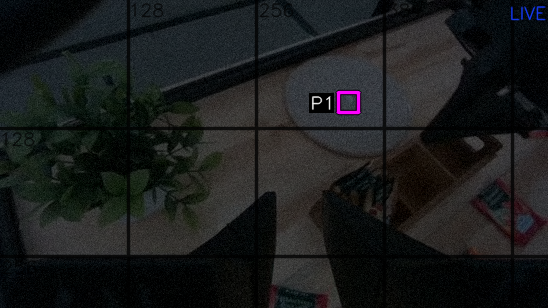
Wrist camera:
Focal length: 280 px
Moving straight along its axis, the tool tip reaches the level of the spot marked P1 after 33cm.
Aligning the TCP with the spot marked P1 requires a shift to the right.
